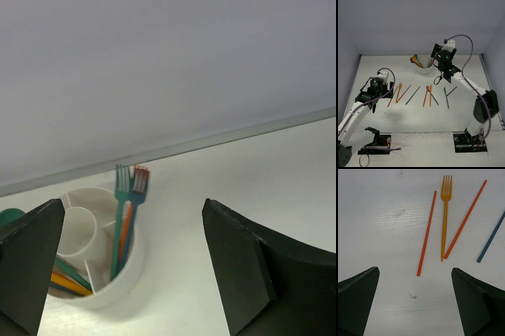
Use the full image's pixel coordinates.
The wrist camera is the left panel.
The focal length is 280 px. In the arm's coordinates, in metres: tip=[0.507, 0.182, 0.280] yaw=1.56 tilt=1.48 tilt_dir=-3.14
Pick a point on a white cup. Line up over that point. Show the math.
White cup: pixel (123, 280)
Spot straight below the gripper: (174, 301)
Gap right in the image ~ -0.053 m
Gap up in the image ~ 0.011 m
Image right, in the arm's axes = (cos(yaw), sin(yaw)) = (cos(1.56), sin(1.56)) = (0.011, 1.000)
Image up, in the arm's axes = (-sin(yaw), cos(yaw)) = (-1.000, 0.011)
Move = gap right * image right + gap up * image up = -0.053 * (0.011, 1.000) + 0.011 * (-1.000, 0.011) = (-0.012, -0.053) m
Goal = tip + move = (0.507, 0.182) + (-0.012, -0.053) = (0.495, 0.129) m
Distance to move = sqrt((-0.012)**2 + (-0.053)**2) = 0.054 m
Lined up already (within 0.02 m)? 0.054 >= 0.02, so no
